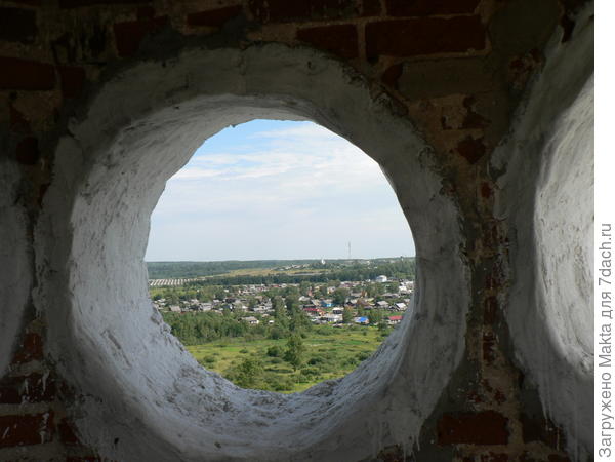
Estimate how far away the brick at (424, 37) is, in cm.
146.0
